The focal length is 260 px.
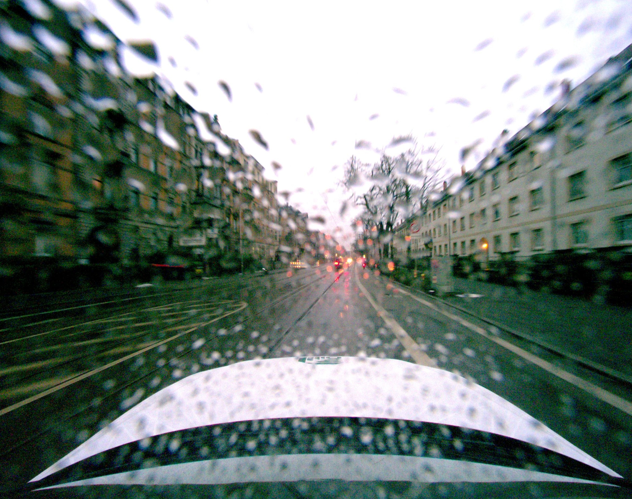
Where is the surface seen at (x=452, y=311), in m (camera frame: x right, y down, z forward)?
(3.87, 1.76, 7.45)

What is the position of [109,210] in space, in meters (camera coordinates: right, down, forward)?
(-14.91, -2.78, 19.08)

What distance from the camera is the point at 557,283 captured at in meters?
9.77

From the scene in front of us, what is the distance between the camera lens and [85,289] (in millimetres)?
12897

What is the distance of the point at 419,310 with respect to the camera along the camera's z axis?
300 inches

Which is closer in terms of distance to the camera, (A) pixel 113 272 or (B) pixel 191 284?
(A) pixel 113 272

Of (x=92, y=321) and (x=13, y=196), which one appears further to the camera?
(x=13, y=196)

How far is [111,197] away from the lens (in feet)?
68.8

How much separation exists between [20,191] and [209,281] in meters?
11.4

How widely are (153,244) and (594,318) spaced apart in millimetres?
28969

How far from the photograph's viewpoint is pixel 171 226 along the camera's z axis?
88.9 ft

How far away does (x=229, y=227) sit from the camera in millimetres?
37040

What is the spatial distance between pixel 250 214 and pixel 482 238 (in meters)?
33.8

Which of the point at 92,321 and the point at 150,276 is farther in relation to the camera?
the point at 150,276

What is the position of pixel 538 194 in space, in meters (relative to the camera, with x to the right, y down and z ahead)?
(16.64, -4.04, 19.81)

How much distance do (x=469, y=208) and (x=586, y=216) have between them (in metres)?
16.3

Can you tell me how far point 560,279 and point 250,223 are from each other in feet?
141

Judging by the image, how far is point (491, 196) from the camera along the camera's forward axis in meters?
26.3

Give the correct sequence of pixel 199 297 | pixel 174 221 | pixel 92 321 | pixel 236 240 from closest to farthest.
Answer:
1. pixel 92 321
2. pixel 199 297
3. pixel 174 221
4. pixel 236 240

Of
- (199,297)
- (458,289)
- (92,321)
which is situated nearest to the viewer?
(92,321)

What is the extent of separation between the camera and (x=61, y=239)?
16.9 meters

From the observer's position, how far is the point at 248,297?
428 inches

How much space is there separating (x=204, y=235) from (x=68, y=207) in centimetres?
882
